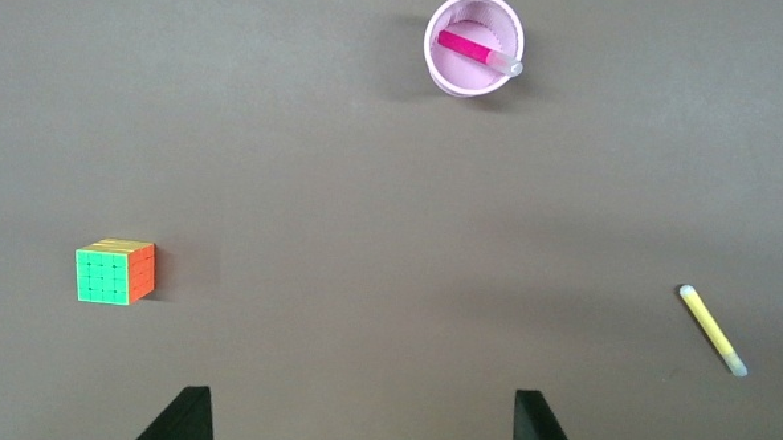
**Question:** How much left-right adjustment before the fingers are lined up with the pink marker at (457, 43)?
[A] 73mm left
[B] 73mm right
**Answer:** [B] 73mm right

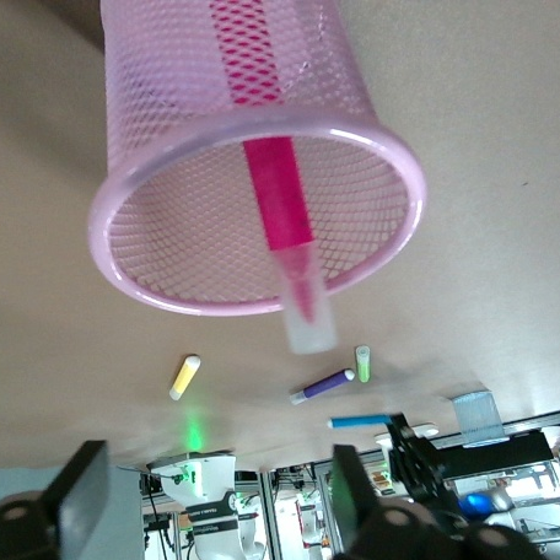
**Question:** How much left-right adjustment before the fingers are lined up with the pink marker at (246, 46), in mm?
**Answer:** 10mm right

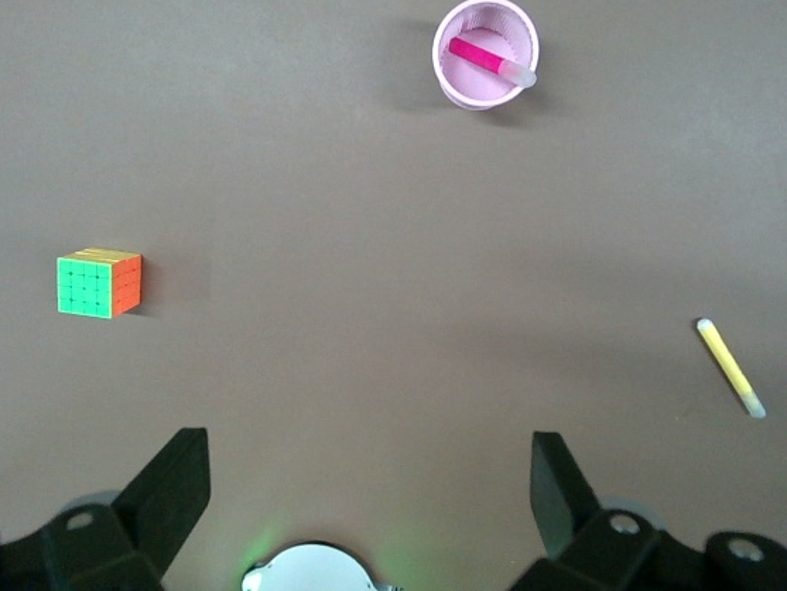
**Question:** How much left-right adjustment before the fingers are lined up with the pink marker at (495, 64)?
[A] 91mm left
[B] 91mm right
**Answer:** [B] 91mm right

